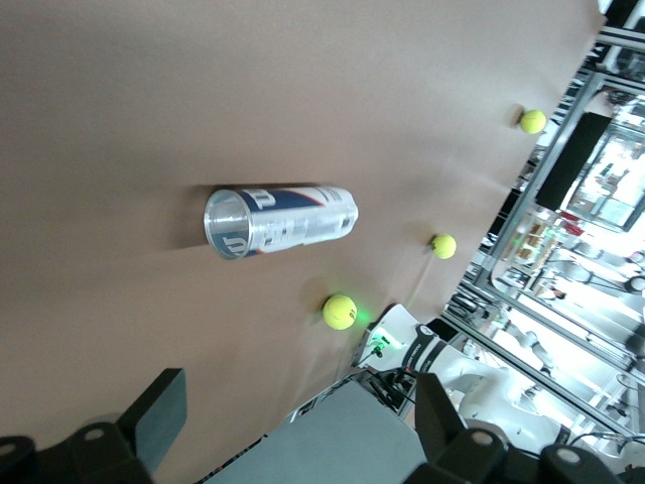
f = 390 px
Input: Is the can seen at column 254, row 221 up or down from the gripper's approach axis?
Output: Up.
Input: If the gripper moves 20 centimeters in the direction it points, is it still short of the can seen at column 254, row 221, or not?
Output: Yes.
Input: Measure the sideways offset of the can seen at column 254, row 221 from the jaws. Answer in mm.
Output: 62 millimeters left.
